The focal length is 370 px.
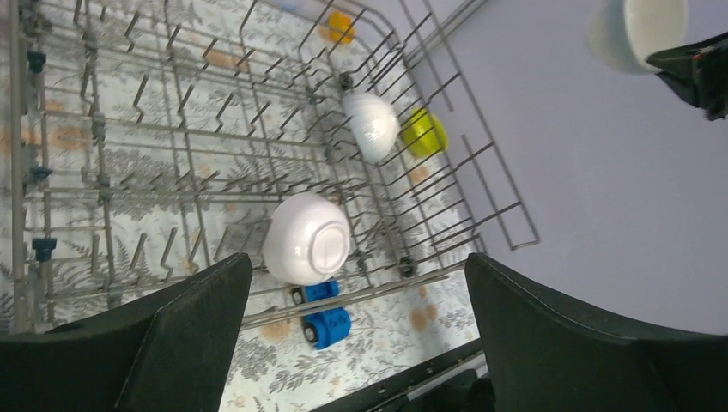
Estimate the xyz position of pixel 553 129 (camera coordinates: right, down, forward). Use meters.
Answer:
(0.385, -0.166, 0.752)

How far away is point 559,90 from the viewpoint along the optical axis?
74.3cm

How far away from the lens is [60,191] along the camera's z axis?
34.1 cm

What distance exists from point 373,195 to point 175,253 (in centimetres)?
35.1

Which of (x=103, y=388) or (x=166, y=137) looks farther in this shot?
(x=166, y=137)

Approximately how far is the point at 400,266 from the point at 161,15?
0.53 metres

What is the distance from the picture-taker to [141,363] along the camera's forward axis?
0.07 meters

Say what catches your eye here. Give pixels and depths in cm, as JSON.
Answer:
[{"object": "blue car", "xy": [326, 326], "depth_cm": 46.3}]

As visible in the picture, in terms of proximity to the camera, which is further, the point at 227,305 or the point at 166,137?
the point at 166,137

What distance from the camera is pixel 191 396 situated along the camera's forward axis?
0.318 feet

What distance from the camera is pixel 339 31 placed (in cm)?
77.2

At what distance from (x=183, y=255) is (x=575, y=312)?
428 mm

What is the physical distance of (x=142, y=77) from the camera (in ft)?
1.57

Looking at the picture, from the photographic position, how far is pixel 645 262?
64.8cm

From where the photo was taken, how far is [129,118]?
446mm

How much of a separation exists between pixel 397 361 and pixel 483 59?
69.3 centimetres

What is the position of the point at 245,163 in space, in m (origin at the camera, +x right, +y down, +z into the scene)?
(-0.173, -0.067, 0.528)

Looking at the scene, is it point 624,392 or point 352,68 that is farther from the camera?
point 352,68
